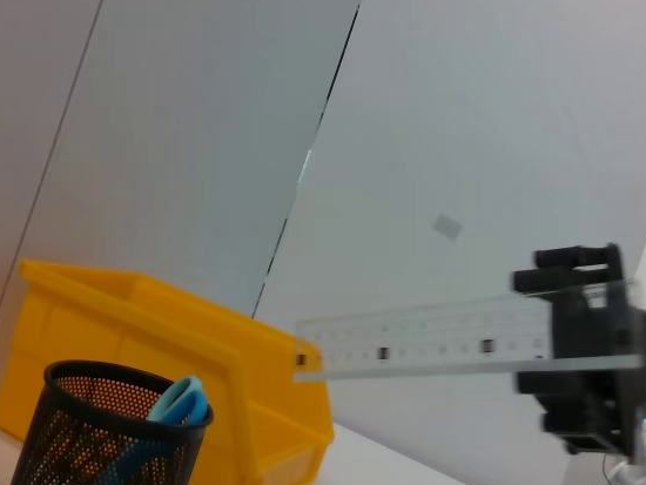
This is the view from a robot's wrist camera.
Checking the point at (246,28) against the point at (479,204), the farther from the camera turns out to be the point at (479,204).
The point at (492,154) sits 83 cm from the camera.
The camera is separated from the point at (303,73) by 83 cm.
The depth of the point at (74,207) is 58 cm.
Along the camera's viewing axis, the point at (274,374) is 56 cm out.
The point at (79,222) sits 58 cm from the camera.
